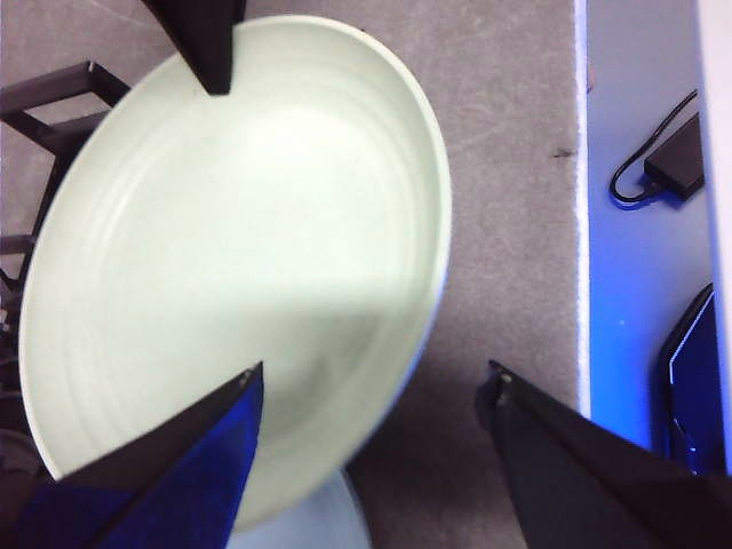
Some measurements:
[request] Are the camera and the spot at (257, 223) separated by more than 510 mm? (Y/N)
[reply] N
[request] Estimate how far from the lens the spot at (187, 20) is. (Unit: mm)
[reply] 184 mm
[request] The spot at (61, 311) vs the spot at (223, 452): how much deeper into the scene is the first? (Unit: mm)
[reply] 121 mm
